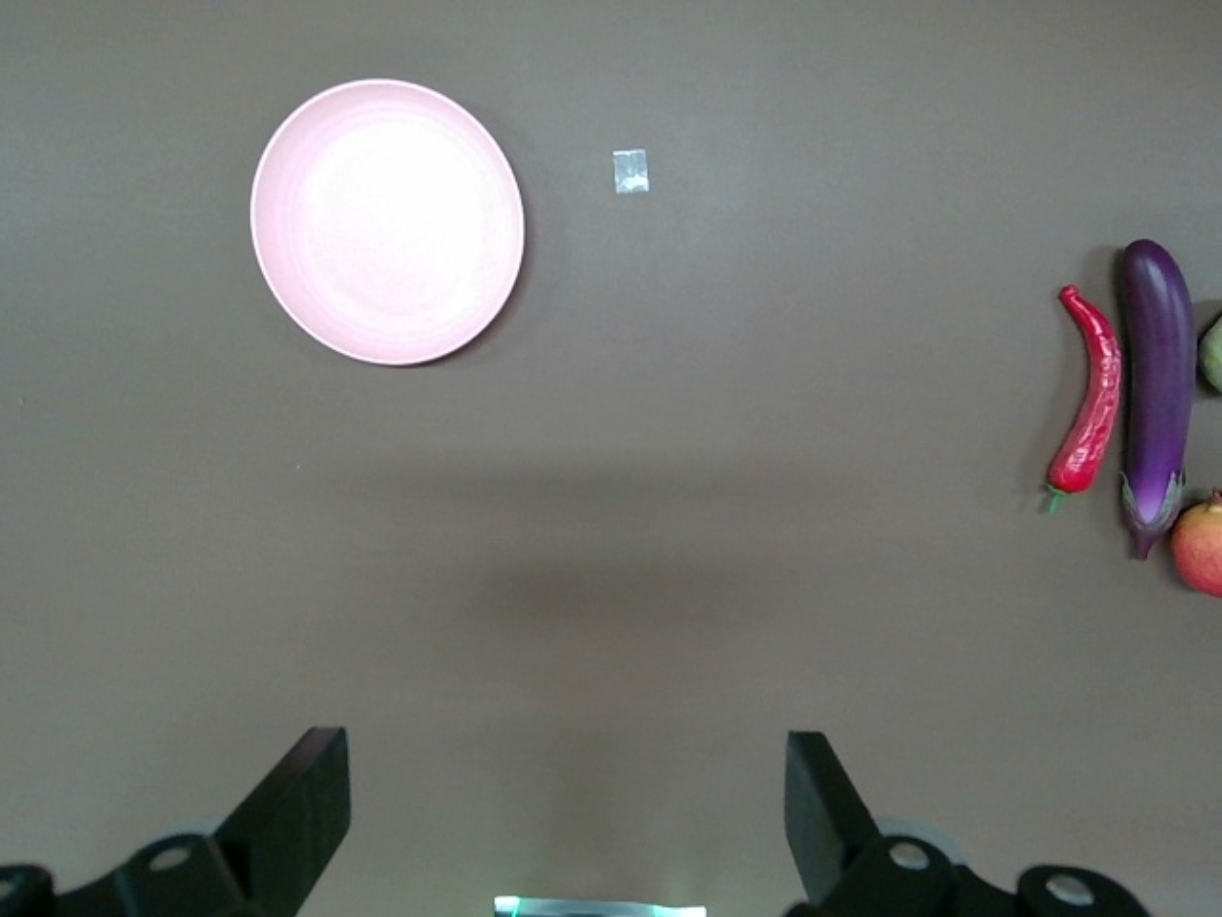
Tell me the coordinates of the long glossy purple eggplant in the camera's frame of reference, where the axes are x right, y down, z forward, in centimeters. 39.3, -12.1, 53.5
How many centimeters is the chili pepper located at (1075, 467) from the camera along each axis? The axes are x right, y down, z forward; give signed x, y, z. 35.5, 0.0, 56.8
